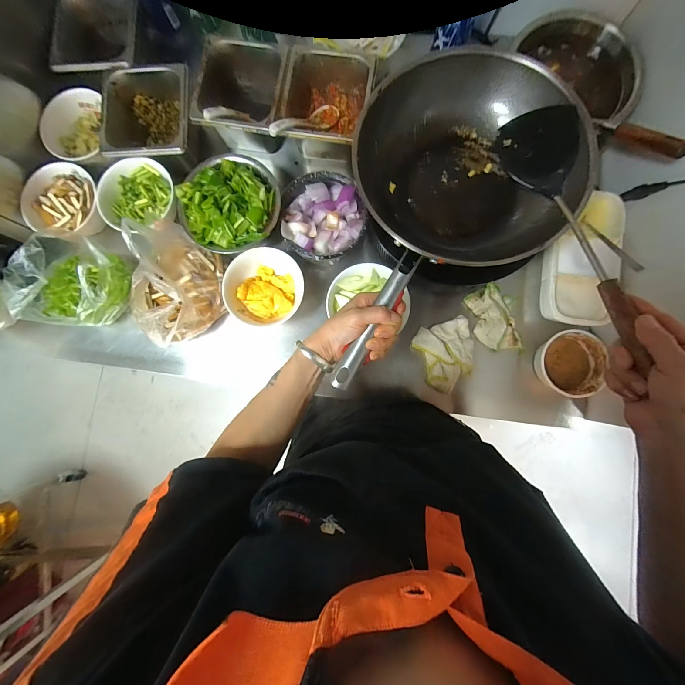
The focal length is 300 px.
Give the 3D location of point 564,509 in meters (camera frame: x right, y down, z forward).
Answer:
(0.937, 0.702, 1.281)

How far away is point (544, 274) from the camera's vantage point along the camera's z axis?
22.37 inches

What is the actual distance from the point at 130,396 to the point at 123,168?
46.98 inches

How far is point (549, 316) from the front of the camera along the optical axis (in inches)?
21.86

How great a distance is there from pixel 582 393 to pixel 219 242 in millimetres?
704

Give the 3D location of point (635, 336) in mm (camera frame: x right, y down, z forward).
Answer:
(286, -6, 297)

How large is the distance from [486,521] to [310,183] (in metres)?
0.594

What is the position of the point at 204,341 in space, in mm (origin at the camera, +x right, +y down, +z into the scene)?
(-611, -5, 1348)

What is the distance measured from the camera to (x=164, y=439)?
147.0 centimetres

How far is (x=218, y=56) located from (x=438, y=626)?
0.825m

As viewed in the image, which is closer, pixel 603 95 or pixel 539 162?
pixel 539 162

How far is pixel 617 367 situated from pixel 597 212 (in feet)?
1.306

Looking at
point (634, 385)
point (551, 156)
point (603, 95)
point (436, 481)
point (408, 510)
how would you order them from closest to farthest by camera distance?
point (408, 510), point (436, 481), point (634, 385), point (551, 156), point (603, 95)

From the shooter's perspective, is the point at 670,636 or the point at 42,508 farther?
the point at 42,508

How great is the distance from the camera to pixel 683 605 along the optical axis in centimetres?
26.5

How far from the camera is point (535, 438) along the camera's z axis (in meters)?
1.327

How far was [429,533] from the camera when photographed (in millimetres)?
205

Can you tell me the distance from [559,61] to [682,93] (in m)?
0.218

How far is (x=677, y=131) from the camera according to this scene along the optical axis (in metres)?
0.453

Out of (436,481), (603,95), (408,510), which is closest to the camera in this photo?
(408,510)

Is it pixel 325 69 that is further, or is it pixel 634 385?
pixel 325 69

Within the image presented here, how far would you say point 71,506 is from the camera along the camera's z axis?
1.361 metres

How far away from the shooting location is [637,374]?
0.971 feet
